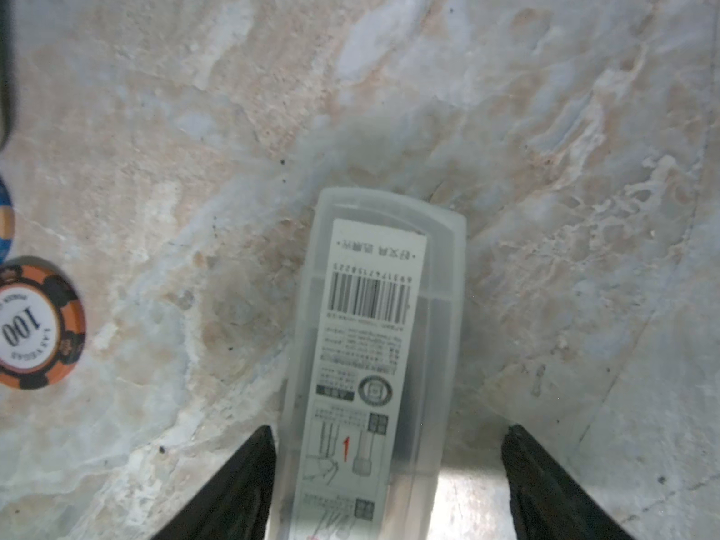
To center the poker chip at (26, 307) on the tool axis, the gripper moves 0.120 m left and 0.031 m up.
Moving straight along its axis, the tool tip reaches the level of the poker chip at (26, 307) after 0.023 m.
